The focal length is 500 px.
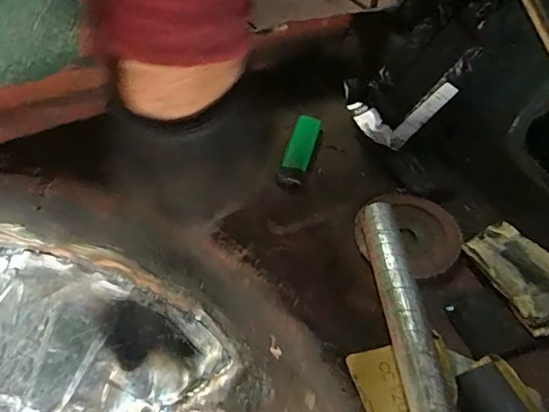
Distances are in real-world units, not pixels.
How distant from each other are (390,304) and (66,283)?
0.316m

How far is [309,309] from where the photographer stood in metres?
0.363

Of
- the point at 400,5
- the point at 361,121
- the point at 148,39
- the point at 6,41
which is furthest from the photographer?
the point at 400,5

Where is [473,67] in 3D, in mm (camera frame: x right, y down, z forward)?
(160, -111, 402)

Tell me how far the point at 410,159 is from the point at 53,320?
365 mm

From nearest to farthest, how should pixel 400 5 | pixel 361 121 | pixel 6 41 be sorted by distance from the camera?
pixel 6 41, pixel 361 121, pixel 400 5

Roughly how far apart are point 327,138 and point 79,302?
0.288 metres

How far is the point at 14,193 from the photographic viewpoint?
1.397 ft

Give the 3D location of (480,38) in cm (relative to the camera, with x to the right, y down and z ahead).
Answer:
(16.0, -13.0, 38.8)

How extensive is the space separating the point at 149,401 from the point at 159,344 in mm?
51

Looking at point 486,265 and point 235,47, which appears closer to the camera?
point 235,47

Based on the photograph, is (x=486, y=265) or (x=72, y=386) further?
(x=72, y=386)

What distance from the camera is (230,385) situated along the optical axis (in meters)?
0.450

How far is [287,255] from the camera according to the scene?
38.5 cm

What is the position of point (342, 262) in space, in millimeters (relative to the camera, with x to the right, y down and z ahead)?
(53, 44, 387)

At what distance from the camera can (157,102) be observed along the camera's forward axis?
0.238 metres

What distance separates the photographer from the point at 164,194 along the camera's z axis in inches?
16.01

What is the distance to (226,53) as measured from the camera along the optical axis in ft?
0.779

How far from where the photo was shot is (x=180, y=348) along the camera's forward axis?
46.5 cm

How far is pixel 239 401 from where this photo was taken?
44.3 cm

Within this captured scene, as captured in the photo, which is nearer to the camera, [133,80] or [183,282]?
[133,80]

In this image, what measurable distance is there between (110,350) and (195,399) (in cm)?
9.2

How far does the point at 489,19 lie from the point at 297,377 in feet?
1.003
